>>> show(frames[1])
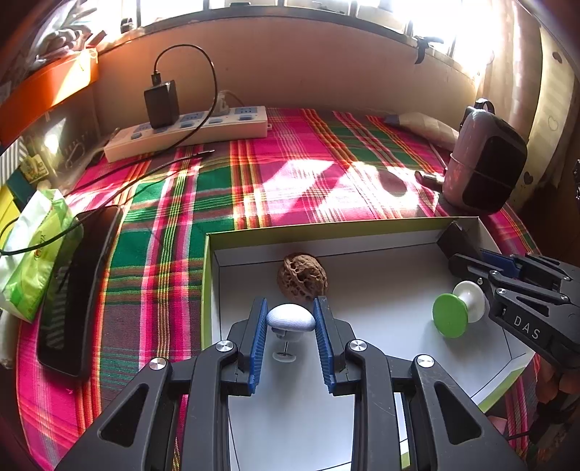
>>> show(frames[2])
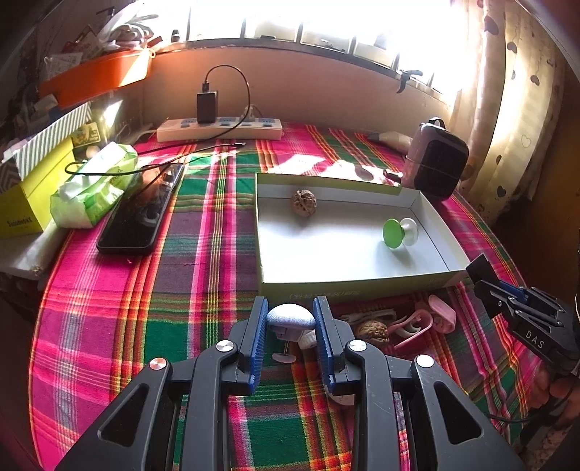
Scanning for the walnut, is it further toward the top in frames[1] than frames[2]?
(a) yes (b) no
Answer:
(b)
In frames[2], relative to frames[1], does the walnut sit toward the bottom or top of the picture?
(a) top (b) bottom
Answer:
(a)
